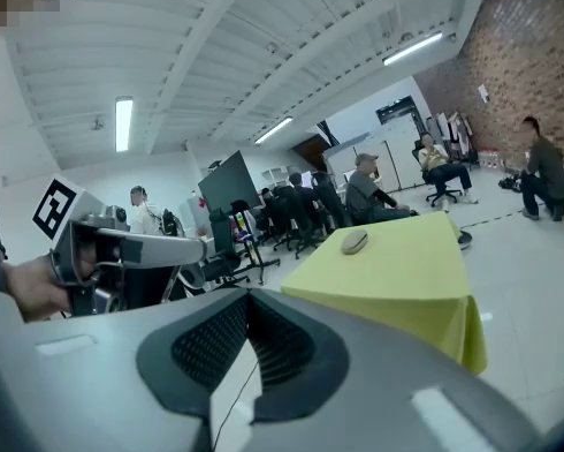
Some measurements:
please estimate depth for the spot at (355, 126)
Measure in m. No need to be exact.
about 5.65 meters

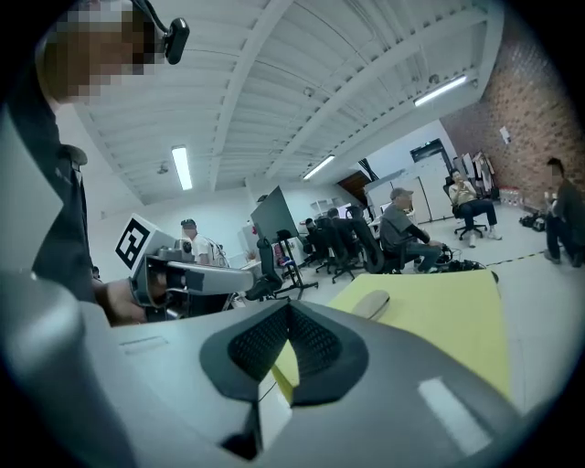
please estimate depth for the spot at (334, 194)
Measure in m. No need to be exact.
about 5.08 meters

